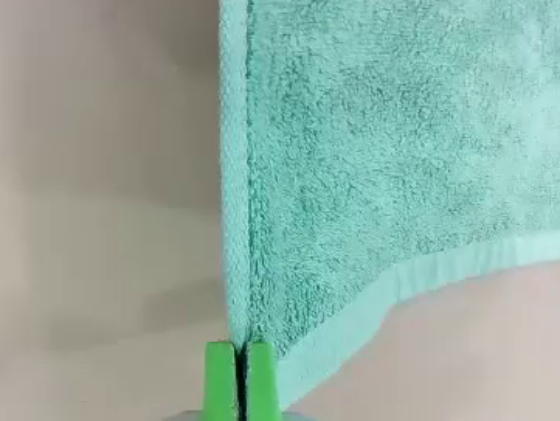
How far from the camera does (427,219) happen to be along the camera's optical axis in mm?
242

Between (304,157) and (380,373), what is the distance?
0.133 metres

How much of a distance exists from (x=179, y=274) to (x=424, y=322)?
5.05 inches

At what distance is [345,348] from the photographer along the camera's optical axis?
241 millimetres

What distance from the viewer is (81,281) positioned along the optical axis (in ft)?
0.691

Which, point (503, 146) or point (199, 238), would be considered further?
point (503, 146)

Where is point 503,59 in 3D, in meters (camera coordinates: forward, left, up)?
(0.234, -0.101, 0.068)

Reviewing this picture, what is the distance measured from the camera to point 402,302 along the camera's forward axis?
26.2 centimetres

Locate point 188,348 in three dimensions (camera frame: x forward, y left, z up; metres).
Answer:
(0.236, 0.039, -0.060)

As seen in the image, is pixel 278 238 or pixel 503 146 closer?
pixel 278 238

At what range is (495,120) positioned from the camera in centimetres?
24.3

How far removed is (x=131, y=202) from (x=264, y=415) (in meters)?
0.116

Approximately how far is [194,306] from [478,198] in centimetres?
14.0

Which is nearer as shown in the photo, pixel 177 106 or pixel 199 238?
pixel 177 106

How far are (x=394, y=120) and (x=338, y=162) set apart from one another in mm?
30

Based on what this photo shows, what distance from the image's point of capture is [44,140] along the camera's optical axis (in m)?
0.188

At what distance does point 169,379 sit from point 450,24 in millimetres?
196

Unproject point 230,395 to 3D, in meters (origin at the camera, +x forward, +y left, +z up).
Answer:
(0.120, 0.011, -0.041)

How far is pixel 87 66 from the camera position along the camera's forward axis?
0.185m

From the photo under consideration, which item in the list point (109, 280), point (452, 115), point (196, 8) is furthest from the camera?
point (452, 115)

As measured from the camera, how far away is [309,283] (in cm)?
21.1

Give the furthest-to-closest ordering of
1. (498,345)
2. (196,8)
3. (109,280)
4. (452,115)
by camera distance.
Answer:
(498,345) → (452,115) → (109,280) → (196,8)

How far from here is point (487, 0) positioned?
0.221 meters
